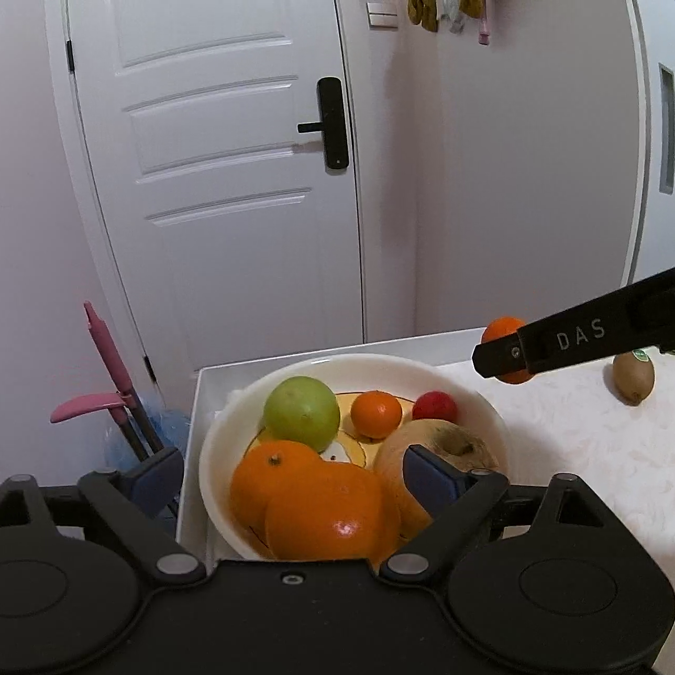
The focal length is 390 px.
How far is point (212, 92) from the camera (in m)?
0.861
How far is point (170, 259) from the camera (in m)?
1.117
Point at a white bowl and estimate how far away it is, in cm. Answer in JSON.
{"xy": [215, 503], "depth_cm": 20.5}
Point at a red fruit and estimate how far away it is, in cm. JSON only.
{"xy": [436, 406], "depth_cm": 25.9}
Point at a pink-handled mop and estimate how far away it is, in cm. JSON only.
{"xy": [110, 367], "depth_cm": 40.7}
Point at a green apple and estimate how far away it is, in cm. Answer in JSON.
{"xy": [301, 414], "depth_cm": 24.7}
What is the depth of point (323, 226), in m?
1.113
